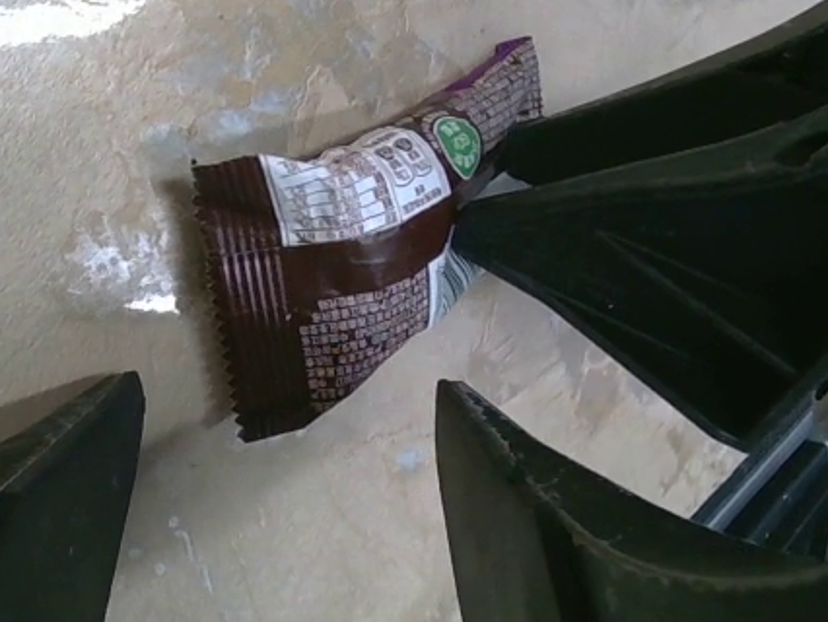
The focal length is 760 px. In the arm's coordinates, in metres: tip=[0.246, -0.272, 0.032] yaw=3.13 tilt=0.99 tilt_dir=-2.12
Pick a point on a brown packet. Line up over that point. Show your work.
Brown packet: pixel (335, 265)
Where the gripper would land: (250, 387)
Gap right in the image ≈ 0.011 m
Gap up in the image ≈ 0.026 m
Image right, in the arm's axes = (cos(yaw), sin(yaw)) = (cos(3.13), sin(3.13)) = (-1.000, 0.012)
Image up, in the arm's axes = (-sin(yaw), cos(yaw)) = (-0.012, -1.000)
Move = gap right × image right + gap up × image up = 0.011 × (-1.000, 0.012) + 0.026 × (-0.012, -1.000) = (-0.011, -0.026) m
Goal = tip + move = (0.246, -0.272) + (-0.011, -0.026) = (0.235, -0.298) m
Distance to move = √((-0.011)² + (-0.026)²) = 0.028 m
Lined up already (within 0.02 m)? 0.028 ≥ 0.02, so no
